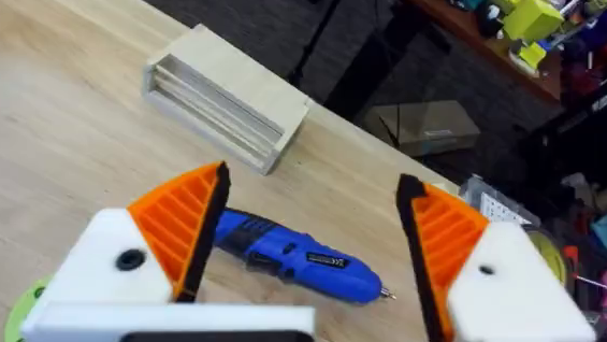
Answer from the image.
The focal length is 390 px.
What is the distance between the camera and the spot at column 18, row 158 (centimeters)? Roughly is fine. Number only.

38

What is the distance between the blue pen-shaped screwdriver at column 297, row 255 and the spot at column 167, row 36, measured point to point (centimeters)? Roughly is fine. Number only.

36

How far is the spot at column 153, row 66 from the spot at column 559, row 209 (centimeters)? Roughly is fine. Number only.

224

What distance separates the blue pen-shaped screwdriver at column 297, row 255 from the camera (centimeters)? Roughly is fine. Number only.

41

